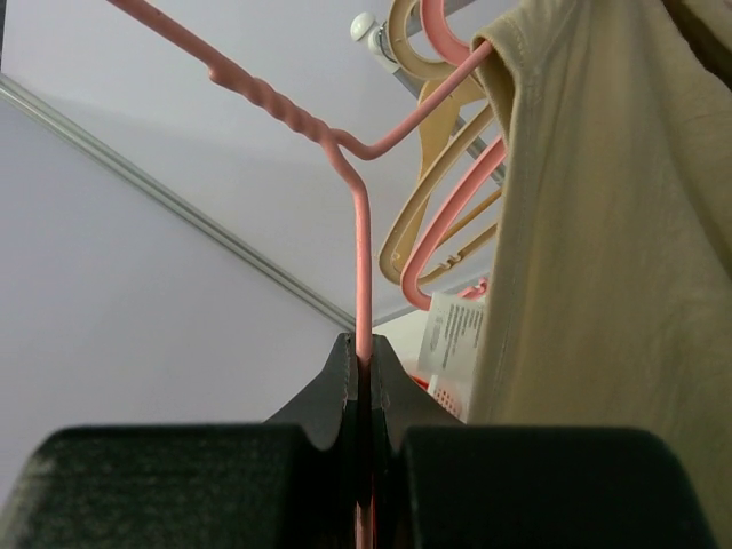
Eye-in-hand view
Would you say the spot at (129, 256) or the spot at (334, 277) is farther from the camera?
The spot at (334, 277).
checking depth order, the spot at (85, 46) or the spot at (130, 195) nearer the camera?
The spot at (85, 46).
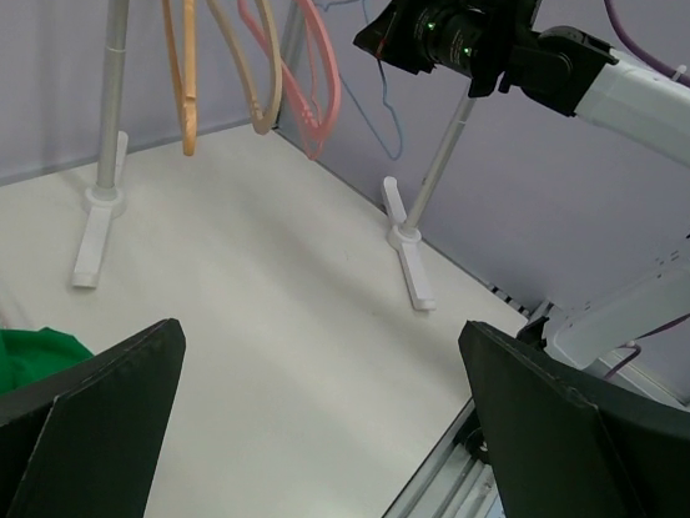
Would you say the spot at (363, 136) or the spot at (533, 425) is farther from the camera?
The spot at (363, 136).
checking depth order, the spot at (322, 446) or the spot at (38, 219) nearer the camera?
The spot at (322, 446).
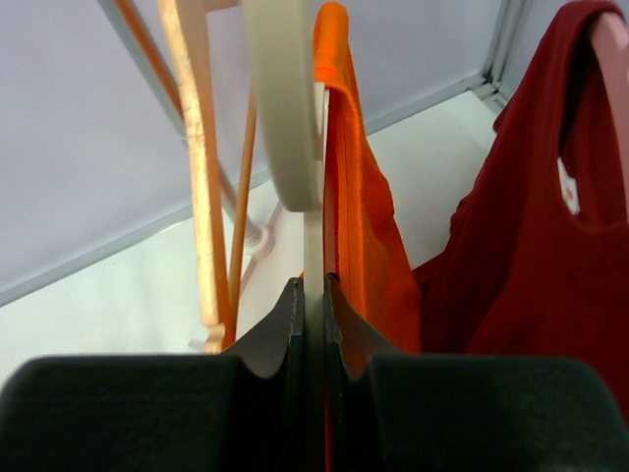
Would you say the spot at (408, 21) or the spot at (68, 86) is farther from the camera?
The spot at (408, 21).
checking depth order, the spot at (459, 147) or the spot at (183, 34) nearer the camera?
The spot at (183, 34).
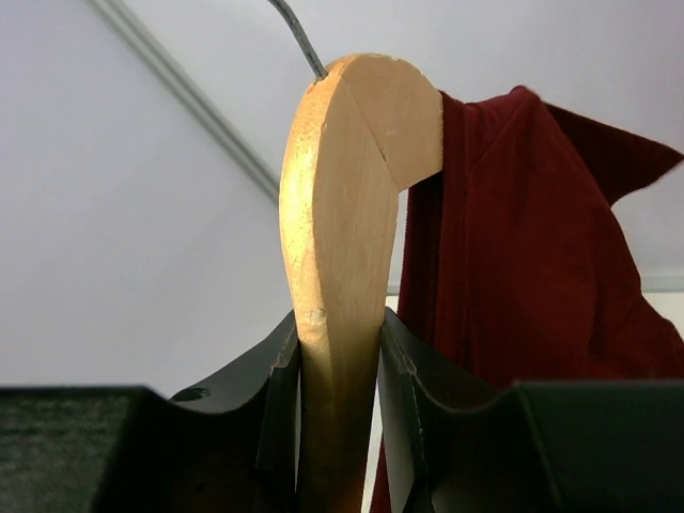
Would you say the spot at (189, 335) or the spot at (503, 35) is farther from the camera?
The spot at (189, 335).
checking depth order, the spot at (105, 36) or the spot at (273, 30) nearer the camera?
The spot at (273, 30).
